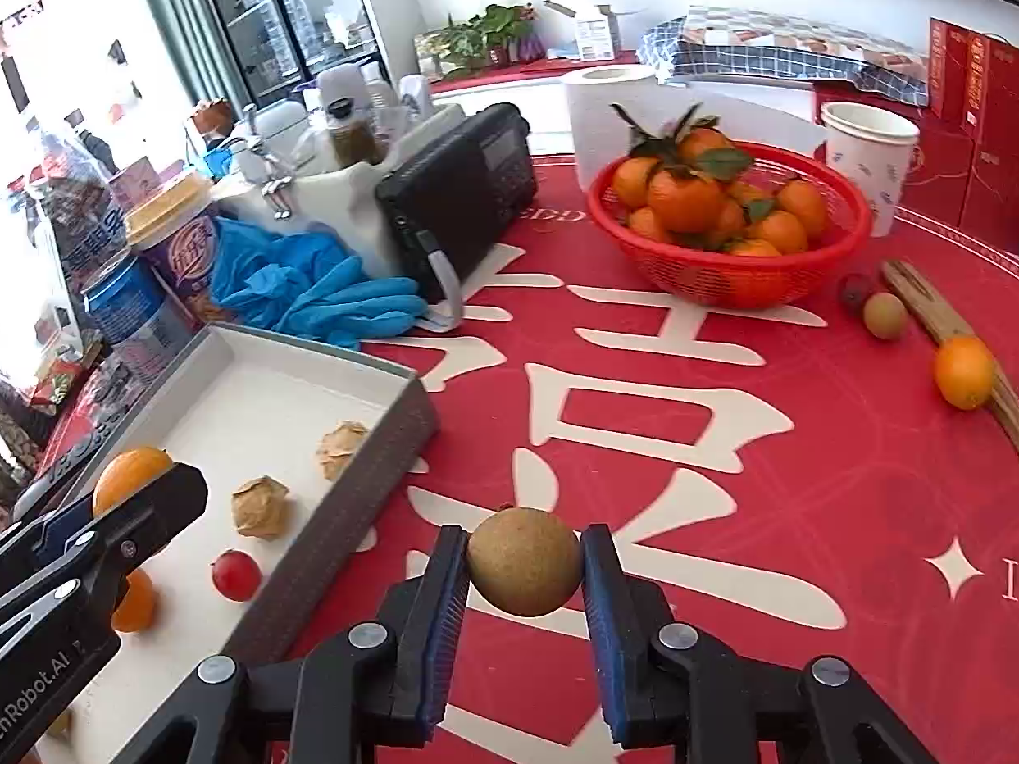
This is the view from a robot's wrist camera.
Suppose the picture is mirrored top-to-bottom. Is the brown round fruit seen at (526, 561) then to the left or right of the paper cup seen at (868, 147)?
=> left
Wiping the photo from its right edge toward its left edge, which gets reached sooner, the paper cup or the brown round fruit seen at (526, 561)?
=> the paper cup
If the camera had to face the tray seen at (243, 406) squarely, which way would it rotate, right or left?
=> left
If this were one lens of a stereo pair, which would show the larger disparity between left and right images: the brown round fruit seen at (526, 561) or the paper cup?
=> the brown round fruit
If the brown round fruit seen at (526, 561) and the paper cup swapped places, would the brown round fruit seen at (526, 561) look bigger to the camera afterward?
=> no
